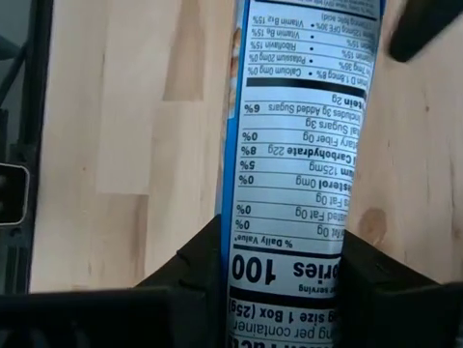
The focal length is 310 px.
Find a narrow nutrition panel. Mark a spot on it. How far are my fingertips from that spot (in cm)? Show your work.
Where the fingertips would meet: pixel (273, 227), depth ≈ 10.9 cm
Narrow nutrition panel: pixel (289, 241), depth ≈ 6.9 cm
Forward = object depth - fingertip depth = 6.9 - 10.9 = -4.0 cm
Right of the fingertips ≈ 0.0 cm
Down from the fingertips ≈ -0.4 cm
Total distance = √(forward² + right² + down²) = √((-4.0)² + 0.0² + (-0.4)²) = 4.0 cm
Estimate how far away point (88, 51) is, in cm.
25.2
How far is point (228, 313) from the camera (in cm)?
7.0
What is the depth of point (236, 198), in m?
0.074
